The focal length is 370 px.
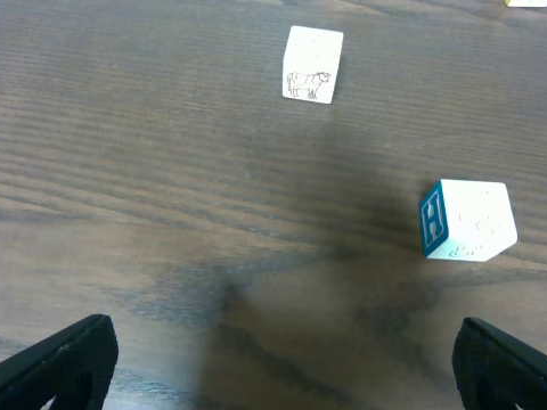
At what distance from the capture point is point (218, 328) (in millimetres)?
173

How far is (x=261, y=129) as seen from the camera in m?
0.22

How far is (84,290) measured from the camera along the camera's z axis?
180 millimetres

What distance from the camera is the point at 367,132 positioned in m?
0.22

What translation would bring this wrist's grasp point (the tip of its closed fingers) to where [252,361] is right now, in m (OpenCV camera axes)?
(-0.011, 0.037, 0.072)

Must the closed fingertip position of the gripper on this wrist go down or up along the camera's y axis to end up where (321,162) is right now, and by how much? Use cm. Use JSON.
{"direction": "up", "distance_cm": 5.8}

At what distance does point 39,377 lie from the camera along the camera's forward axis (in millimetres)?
68

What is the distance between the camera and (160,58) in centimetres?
24.2

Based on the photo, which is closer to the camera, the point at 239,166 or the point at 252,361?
the point at 252,361

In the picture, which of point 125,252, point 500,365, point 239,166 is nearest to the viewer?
point 500,365

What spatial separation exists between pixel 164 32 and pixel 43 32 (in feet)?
0.27

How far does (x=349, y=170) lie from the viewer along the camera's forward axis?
20.8cm

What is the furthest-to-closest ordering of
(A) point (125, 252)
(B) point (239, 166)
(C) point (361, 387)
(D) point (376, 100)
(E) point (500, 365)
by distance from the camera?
(D) point (376, 100), (B) point (239, 166), (A) point (125, 252), (C) point (361, 387), (E) point (500, 365)

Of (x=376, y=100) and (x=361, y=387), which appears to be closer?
(x=361, y=387)

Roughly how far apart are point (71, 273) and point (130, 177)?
0.06 metres

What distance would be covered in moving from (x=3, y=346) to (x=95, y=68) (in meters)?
0.17

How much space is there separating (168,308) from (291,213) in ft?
0.25

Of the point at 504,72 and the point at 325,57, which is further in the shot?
the point at 504,72

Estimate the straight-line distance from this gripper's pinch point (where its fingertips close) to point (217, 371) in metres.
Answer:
0.09

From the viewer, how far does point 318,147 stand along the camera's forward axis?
0.21 metres

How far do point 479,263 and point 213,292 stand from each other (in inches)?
5.32

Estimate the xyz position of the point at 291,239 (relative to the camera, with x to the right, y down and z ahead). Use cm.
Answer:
(0.9, 1.8, 19.1)

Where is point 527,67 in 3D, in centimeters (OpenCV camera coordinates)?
(17.1, -9.3, 24.4)

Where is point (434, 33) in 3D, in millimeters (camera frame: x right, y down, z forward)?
(113, -121, 256)

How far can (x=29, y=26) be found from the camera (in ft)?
0.83

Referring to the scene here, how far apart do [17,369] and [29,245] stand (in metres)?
0.15

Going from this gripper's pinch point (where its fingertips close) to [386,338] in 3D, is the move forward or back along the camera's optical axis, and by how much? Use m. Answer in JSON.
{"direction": "forward", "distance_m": 0.076}
